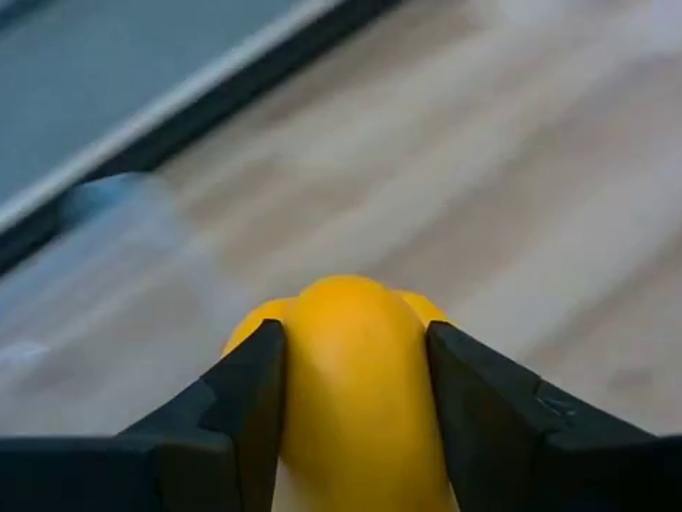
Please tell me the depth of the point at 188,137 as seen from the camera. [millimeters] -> 296 millimeters
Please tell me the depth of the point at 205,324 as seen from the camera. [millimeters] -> 278 millimeters
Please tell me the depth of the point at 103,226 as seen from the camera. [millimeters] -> 288 millimeters
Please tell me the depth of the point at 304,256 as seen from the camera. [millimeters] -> 288 millimeters
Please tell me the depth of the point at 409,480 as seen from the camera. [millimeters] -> 86 millimeters
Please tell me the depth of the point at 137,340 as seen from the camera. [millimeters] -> 275 millimeters
